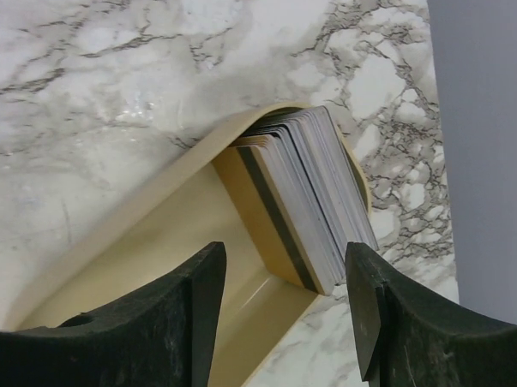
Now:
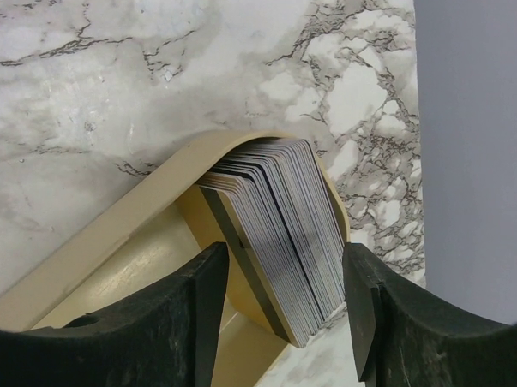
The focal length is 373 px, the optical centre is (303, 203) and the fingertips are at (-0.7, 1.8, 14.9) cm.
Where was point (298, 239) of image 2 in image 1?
[320, 191]
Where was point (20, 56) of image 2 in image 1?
[98, 49]
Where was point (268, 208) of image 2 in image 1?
[293, 162]
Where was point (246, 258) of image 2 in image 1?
[278, 213]
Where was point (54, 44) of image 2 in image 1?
[123, 40]
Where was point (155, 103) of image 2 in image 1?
[200, 87]
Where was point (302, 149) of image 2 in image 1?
[321, 113]
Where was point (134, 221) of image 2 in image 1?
[177, 182]
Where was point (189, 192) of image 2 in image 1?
[224, 153]
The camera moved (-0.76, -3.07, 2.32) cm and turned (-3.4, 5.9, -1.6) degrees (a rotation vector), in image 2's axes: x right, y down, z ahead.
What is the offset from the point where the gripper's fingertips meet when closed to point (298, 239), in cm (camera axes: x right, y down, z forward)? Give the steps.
In image 1: (320, 191)
Lens distortion: small
Without the rotation = (320, 191) rotated by (3.4, -5.9, 1.6) degrees = (282, 169)
Parallax in y = 169 - 239 = -70 px
Pixels from centre = 169 - 203 = -34 px
Depth = (focal length * move down - pixels from centre * move ahead) / parallax = (373 * (-3.07) - (-34) * 2.32) / (-70) = (-1145.11 - (-78.88)) / (-70) = -1066.23 / (-70) = 15.2 cm
Right of the camera = (x - centre x) * depth / focal length = (298 - 303) * 15.2 / 373 = -0.2 cm
Down from the camera = (y - centre y) * depth / focal length = (239 - 203) * 15.2 / 373 = 1.5 cm
From the fingertips = (right, down, depth) - fingertips = (-0.2, 1.5, 15.2) - (-0.7, 1.8, 14.9) = (0.5, -0.3, 0.3) cm
Between the fingers? maybe
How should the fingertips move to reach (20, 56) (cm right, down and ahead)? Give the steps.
In image 1: (98, 49)
Lens distortion: small
Without the rotation = (98, 49) rotated by (3.4, -5.9, 1.6) degrees = (43, 4)
Parallax in y = 4 - 56 = -52 px
Pixels from centre = 4 - 203 = -199 px
Depth = (focal length * move down - pixels from centre * move ahead) / parallax = (373 * (-3.07) - (-199) * 2.32) / (-52) = (-1145.11 - (-461.68)) / (-52) = -683.43 / (-52) = 13.1 cm
Right of the camera ≈ -10.1 cm
Down from the camera ≈ -5.3 cm
From the fingertips = (right, down, depth) - fingertips = (-10.1, -5.3, 13.1) - (-0.7, 1.8, 14.9) = (-9.4, -7.1, -1.8) cm
Between the fingers? no
